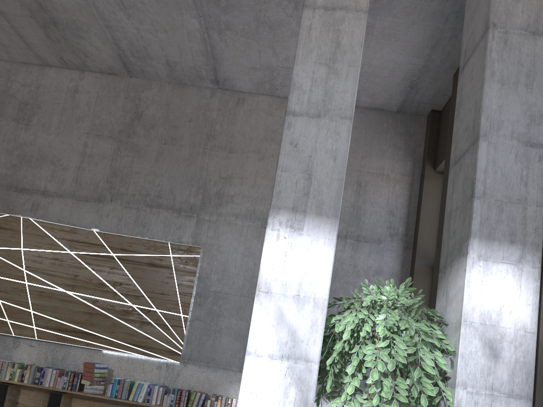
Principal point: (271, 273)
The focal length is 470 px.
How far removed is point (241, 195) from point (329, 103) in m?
3.56

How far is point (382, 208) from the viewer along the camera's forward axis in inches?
244

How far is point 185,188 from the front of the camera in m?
6.31

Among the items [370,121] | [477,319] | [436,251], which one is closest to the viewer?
[477,319]

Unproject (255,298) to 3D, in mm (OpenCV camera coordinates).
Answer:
(-88, 138, 2604)

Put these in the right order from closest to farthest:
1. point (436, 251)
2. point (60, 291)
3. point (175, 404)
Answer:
point (436, 251) < point (175, 404) < point (60, 291)

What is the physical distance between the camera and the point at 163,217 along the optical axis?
6242 millimetres

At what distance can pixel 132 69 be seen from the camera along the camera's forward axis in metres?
6.41

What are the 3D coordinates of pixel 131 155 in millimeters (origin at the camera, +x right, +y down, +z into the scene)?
(-1931, -1626, 6403)

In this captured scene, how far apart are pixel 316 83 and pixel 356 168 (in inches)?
142

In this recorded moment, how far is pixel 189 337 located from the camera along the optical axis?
5964 millimetres

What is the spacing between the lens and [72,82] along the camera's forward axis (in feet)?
21.7

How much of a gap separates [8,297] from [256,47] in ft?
14.3

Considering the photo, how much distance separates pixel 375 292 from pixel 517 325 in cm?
78

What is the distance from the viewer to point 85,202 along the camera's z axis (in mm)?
6306

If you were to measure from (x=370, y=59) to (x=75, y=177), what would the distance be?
413 centimetres

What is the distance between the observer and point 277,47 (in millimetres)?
5451

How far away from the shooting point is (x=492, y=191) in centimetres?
267

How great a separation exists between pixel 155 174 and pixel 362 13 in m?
4.09

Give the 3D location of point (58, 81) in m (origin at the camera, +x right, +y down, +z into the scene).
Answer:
(-3.03, -2.74, 6.62)

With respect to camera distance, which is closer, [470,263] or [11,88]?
[470,263]

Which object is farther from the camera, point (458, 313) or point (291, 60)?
point (291, 60)

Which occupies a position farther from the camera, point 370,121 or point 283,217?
point 370,121
